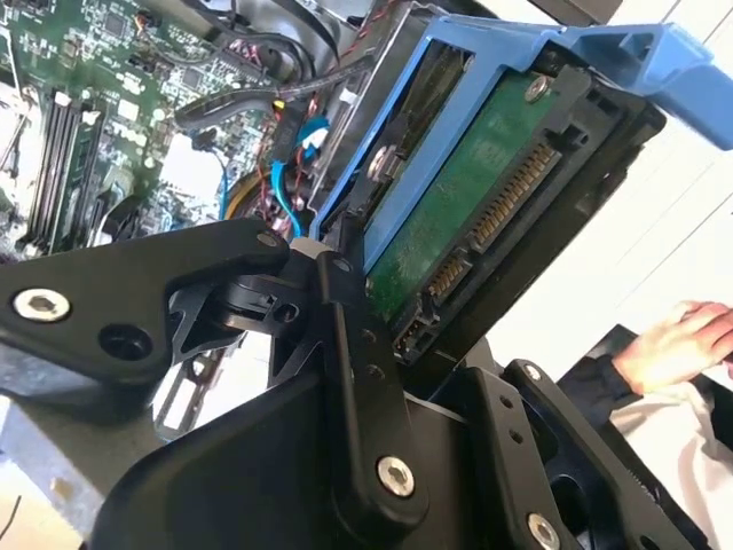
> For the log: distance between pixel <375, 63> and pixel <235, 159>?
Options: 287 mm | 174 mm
174 mm
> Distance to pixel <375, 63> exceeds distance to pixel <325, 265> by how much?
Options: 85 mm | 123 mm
123 mm
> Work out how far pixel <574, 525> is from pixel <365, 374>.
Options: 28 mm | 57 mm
57 mm
